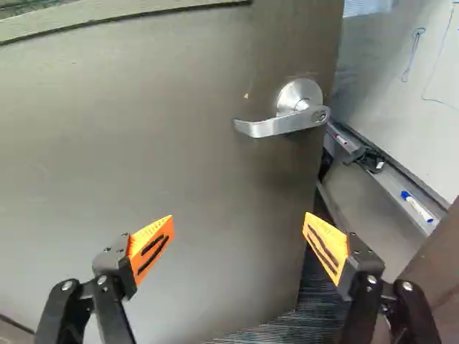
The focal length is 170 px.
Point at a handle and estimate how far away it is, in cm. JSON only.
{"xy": [302, 111], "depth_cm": 23.5}
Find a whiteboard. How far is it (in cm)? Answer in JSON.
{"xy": [396, 94], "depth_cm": 56.6}
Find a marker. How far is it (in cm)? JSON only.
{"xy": [405, 195], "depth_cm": 50.8}
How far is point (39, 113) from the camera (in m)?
0.21
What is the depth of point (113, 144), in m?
0.25
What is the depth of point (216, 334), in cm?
73.6
